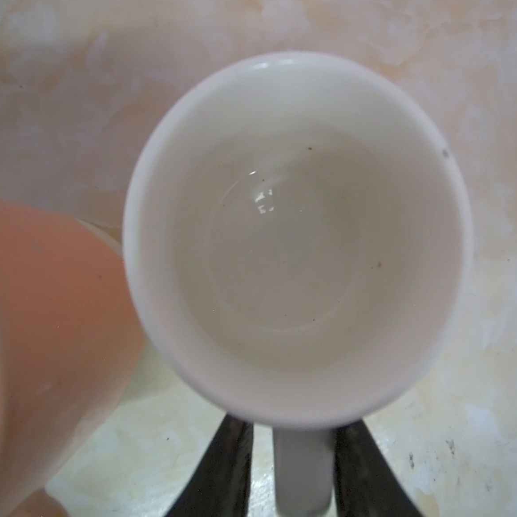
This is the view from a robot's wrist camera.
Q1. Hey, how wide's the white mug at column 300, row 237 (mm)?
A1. approx. 78 millimetres

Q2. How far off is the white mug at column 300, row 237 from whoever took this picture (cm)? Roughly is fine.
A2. approx. 16 centimetres

